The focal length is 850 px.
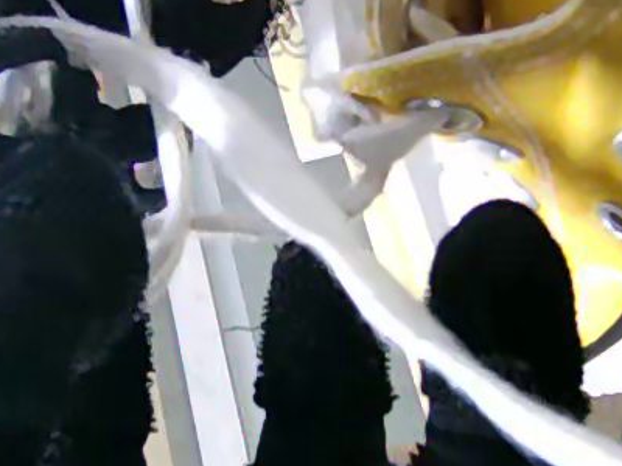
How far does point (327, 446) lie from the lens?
0.107 m

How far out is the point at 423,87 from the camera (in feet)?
0.391

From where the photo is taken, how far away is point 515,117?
0.392ft

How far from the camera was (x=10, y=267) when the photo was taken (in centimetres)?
7.7

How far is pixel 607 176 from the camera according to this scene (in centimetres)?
12.2

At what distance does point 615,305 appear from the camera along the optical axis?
0.519 feet

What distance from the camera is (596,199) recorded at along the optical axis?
12.9 centimetres
